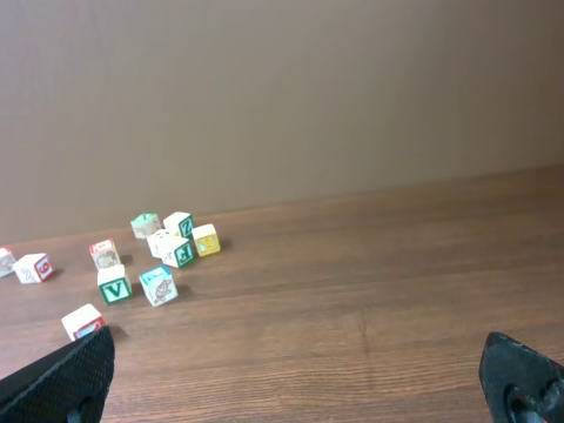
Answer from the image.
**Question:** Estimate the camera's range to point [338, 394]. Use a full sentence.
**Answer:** In camera coordinates, point [338, 394] has a depth of 290 mm.

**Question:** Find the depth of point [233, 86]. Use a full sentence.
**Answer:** From the viewpoint of this photo, point [233, 86] is 548 mm away.

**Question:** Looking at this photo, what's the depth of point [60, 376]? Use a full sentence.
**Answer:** The z-distance from the camera to point [60, 376] is 76 mm.

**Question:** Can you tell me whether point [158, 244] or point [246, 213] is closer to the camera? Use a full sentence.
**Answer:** Of point [158, 244] and point [246, 213], the one in front from the camera's view is point [158, 244].

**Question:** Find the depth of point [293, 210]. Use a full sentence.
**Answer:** Point [293, 210] appears at a camera distance of 593 mm.

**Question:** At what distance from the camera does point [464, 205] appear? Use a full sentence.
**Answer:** The picture puts point [464, 205] at a depth of 524 mm.

